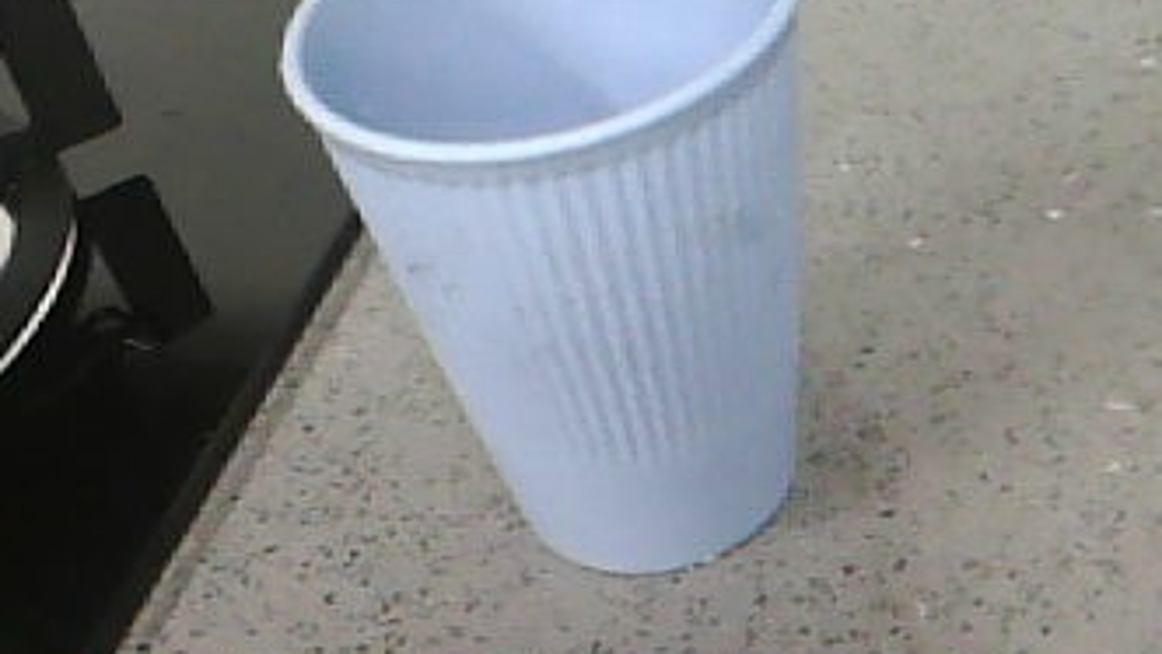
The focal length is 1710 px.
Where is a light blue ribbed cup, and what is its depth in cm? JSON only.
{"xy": [547, 85], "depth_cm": 30.7}
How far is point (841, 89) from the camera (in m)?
0.427
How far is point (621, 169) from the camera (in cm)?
24.3
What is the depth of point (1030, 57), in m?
0.422
